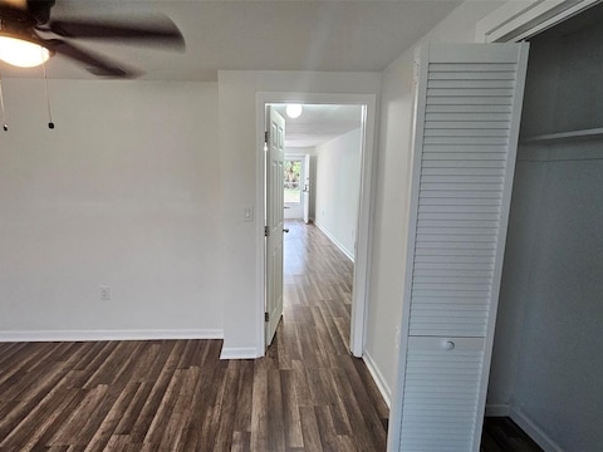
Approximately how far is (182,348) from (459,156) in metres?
2.50

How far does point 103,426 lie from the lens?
176cm

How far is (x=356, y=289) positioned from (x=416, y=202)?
4.84ft

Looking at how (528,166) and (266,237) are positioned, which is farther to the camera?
(266,237)

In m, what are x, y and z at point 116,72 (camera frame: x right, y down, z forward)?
(-1.21, -1.00, 1.97)

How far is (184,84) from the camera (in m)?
2.46

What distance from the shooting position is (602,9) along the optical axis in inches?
55.6

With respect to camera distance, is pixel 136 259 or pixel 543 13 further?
pixel 136 259

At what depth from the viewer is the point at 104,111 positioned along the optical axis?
241cm

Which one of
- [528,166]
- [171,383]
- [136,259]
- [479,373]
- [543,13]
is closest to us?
[543,13]

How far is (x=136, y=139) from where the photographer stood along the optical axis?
2.48 meters

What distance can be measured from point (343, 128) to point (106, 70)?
4.14 metres

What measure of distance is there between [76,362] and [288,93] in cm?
262

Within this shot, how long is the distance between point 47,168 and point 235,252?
169 centimetres

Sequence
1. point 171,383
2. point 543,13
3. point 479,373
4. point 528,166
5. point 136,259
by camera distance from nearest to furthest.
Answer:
point 543,13, point 479,373, point 528,166, point 171,383, point 136,259

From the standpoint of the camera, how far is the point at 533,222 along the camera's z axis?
1867 mm

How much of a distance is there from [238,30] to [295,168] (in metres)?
8.59

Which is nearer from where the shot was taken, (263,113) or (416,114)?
(416,114)

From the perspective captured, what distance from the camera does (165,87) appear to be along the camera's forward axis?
244 centimetres

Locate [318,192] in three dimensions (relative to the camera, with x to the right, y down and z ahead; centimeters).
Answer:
(43, -95, 910)

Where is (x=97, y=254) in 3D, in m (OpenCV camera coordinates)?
(-1.76, 0.24, 2.59)

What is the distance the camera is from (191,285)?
2.73 meters

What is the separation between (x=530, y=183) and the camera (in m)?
1.84
